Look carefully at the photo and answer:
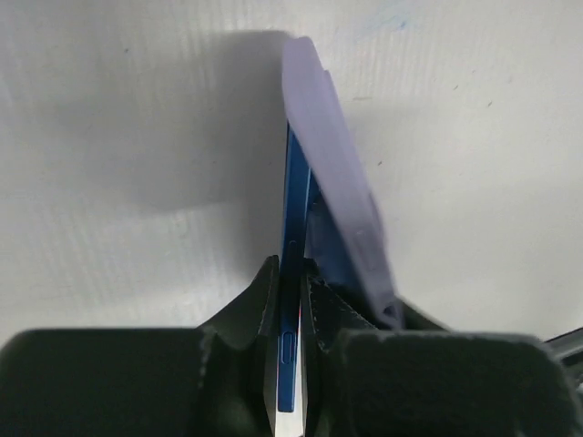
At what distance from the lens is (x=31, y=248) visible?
0.146 metres

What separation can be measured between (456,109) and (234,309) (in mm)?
143

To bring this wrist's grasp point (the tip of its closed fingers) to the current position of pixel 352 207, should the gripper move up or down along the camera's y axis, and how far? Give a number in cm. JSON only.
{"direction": "up", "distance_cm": 2.2}

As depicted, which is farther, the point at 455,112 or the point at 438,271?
the point at 438,271

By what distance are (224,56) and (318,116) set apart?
5.3 cm

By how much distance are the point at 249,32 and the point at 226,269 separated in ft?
0.349

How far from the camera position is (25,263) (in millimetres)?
148

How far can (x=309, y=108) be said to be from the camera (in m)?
0.101

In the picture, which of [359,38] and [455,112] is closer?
[359,38]

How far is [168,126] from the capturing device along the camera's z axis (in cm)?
13.7

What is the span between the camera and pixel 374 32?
14.0 cm

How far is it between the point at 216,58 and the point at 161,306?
0.390 ft

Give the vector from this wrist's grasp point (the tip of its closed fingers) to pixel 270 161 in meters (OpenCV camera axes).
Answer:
(-0.008, -0.044, 0.006)

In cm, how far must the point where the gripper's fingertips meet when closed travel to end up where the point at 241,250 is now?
3.5

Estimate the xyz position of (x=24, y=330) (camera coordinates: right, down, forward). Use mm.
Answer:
(-125, 50, 164)

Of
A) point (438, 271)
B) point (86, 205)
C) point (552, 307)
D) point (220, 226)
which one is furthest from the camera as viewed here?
point (552, 307)

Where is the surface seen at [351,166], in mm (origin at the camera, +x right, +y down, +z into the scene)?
(17, -17, 107)

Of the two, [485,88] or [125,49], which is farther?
[485,88]

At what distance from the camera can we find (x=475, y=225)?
21.2 cm

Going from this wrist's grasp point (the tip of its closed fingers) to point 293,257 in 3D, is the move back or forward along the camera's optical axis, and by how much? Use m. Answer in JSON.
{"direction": "back", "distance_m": 0.028}

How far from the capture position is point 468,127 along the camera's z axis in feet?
0.576

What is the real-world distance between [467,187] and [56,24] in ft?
0.638

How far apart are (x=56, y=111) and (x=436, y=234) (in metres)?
0.192

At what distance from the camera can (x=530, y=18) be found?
15.5cm

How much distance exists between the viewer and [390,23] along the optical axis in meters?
0.140

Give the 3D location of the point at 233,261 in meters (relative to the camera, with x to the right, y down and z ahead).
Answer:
(-0.029, 0.019, 0.177)

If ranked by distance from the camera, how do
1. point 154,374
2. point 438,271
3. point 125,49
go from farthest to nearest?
point 438,271, point 125,49, point 154,374
